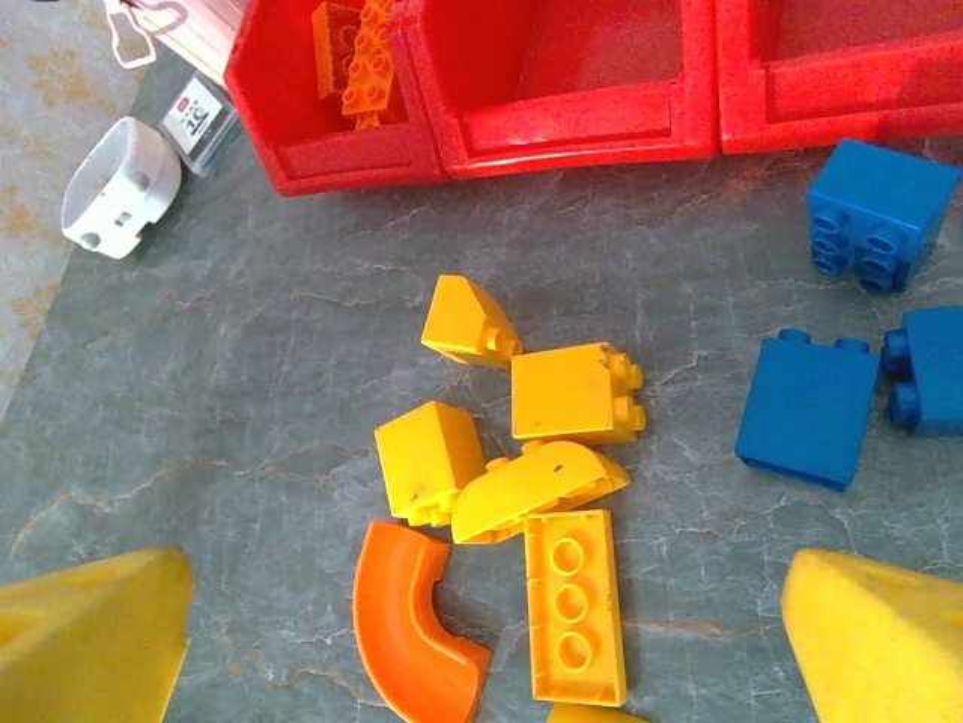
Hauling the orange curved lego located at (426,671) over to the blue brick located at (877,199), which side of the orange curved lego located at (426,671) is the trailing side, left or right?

left

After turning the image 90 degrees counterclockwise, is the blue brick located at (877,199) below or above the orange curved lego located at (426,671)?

above

